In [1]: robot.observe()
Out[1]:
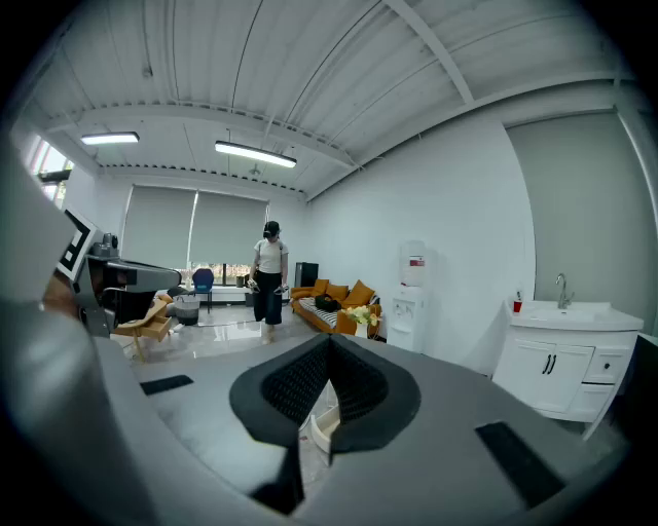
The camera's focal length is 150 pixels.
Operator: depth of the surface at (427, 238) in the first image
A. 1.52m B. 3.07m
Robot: A
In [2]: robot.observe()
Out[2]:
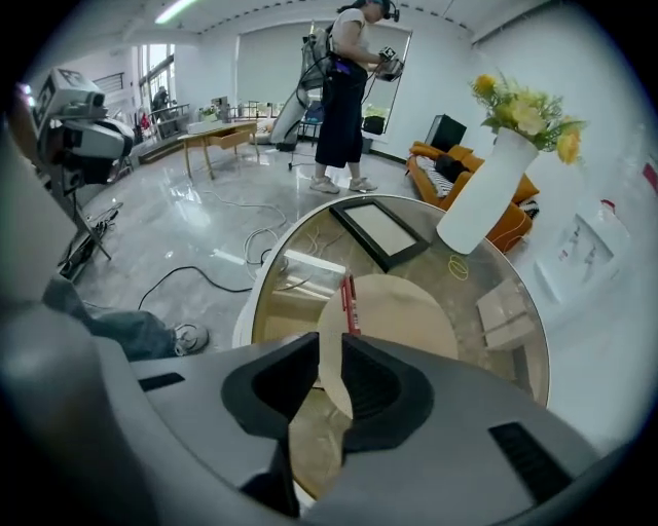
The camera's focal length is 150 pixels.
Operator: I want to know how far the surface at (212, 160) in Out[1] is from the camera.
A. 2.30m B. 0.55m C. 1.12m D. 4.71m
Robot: A
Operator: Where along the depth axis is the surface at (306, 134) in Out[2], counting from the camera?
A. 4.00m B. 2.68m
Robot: B
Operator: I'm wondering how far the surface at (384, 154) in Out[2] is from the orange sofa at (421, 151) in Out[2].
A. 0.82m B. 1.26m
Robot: B
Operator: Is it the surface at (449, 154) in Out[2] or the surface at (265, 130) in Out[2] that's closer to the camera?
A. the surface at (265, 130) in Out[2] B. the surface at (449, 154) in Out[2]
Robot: B
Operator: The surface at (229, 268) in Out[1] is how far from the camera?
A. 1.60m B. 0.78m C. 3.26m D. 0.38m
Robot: C
